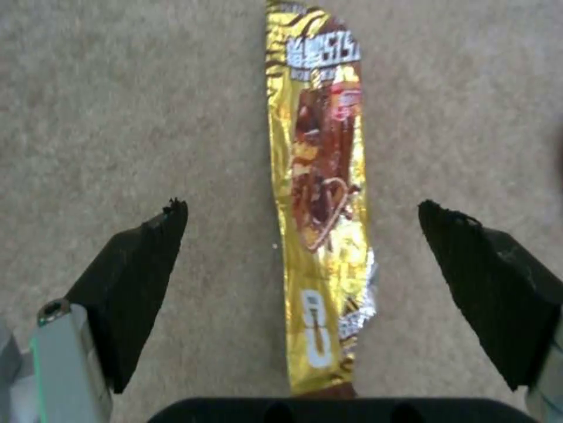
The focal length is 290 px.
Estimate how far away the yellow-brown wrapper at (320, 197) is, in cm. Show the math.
Physical size: about 6.4 cm
Opposite edges: (275, 201), (366, 195)
Size in pixels = sqrt((366 - 275)^2 + (201 - 195)^2) = 91 px
Depth = focal length * physical size / size in pixels = 290 * 6.4 / 91 = 20.4 cm
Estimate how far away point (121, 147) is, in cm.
18.3
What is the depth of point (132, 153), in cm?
18.4
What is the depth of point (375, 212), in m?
0.21
